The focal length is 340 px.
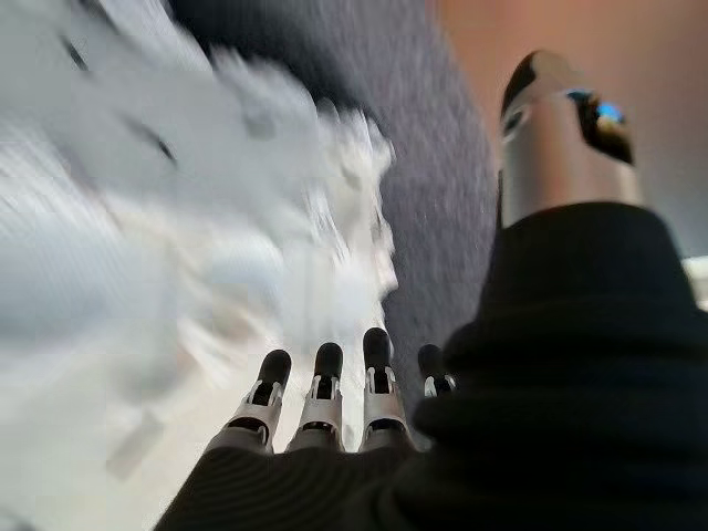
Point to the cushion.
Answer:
(134, 221)

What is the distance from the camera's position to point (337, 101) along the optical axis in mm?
365

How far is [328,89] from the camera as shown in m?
0.354
